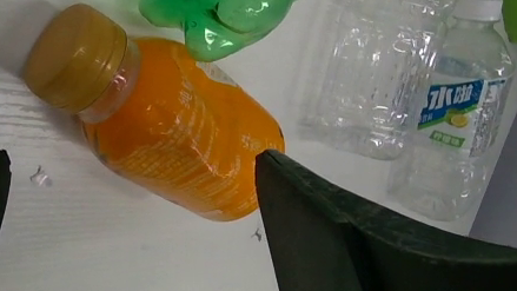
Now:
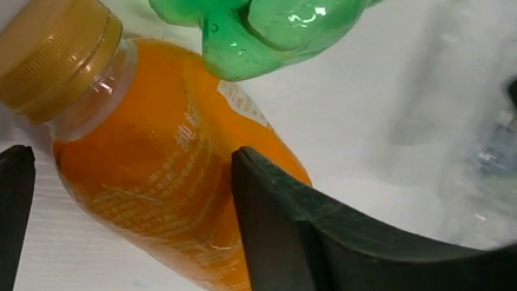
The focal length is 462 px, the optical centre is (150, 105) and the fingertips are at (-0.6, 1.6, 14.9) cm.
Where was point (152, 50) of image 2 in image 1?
[148, 45]
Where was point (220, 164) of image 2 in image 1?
[213, 115]
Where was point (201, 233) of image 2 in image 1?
[210, 166]
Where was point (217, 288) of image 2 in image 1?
[225, 214]
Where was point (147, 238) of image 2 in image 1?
[171, 181]
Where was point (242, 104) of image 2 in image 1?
[214, 73]
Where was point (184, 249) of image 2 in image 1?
[197, 184]
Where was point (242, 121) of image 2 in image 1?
[219, 86]
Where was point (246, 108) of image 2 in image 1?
[218, 76]
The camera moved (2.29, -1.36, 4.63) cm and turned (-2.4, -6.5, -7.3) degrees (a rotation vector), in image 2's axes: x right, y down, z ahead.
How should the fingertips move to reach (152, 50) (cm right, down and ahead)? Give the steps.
In image 1: (148, 45)
Lens distortion: small
With the camera's turn undone = (148, 45) rotated by (2.4, 6.5, 7.3) degrees = (210, 28)
Disparity in x = 210 - 152 = 58 px
Pixels from centre = 210 - 150 = 60 px
Depth = (focal length * move right - pixels from centre * move ahead) / disparity = (462 * 2.29 - 60 * 4.63) / 58 = (1057.98 - 277.8) / 58 = 780.18 / 58 = 13.5 cm
Right of the camera = (x - centre x) * depth / focal length = (152 - 150) * 13.5 / 462 = 0.1 cm
Down from the camera = (y - centre y) * depth / focal length = (50 - 105) * 13.5 / 462 = -1.6 cm
Offset = (right, down, depth) - fingertips = (0.1, -1.6, 13.5) - (-0.6, 1.6, 14.9) = (0.7, -3.2, -1.4) cm
Would the fingertips close on that exact spot? no
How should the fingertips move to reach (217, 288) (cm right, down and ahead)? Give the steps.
In image 1: (225, 214)
Lens distortion: small
With the camera's turn undone = (225, 214) rotated by (2.4, 6.5, 7.3) degrees = (265, 208)
Disparity in y = 208 - 288 = -80 px
Pixels from centre = 208 - 105 = 103 px
Depth = (focal length * move down - pixels from centre * move ahead) / disparity = (462 * (-1.36) - 103 * 4.63) / (-80) = (-628.32 - 476.89) / (-80) = -1105.21 / (-80) = 13.8 cm
Right of the camera = (x - centre x) * depth / focal length = (217 - 150) * 13.8 / 462 = 2.0 cm
Down from the camera = (y - centre y) * depth / focal length = (288 - 105) * 13.8 / 462 = 5.5 cm
Offset = (right, down, depth) - fingertips = (2.0, 5.5, 13.8) - (-0.6, 1.6, 14.9) = (2.6, 3.9, -1.1) cm
Would the fingertips close on that exact spot? maybe
